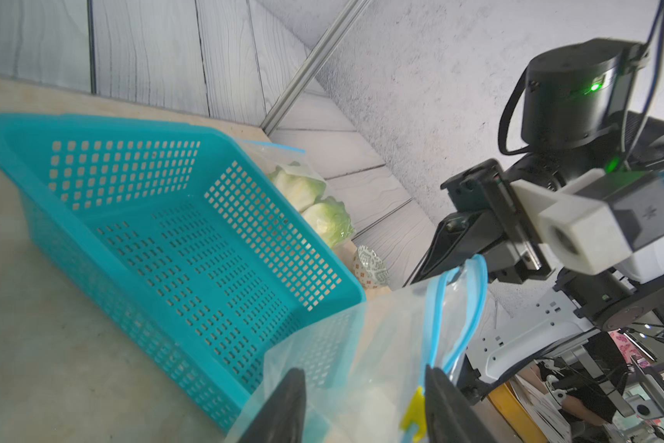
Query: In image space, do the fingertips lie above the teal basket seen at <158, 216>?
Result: no
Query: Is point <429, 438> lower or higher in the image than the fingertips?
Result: lower
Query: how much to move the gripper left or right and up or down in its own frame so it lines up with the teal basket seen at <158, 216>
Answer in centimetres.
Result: 25.7 centimetres left, then 5.5 centimetres down
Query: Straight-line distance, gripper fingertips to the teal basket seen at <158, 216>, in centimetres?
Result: ~35.7 centimetres
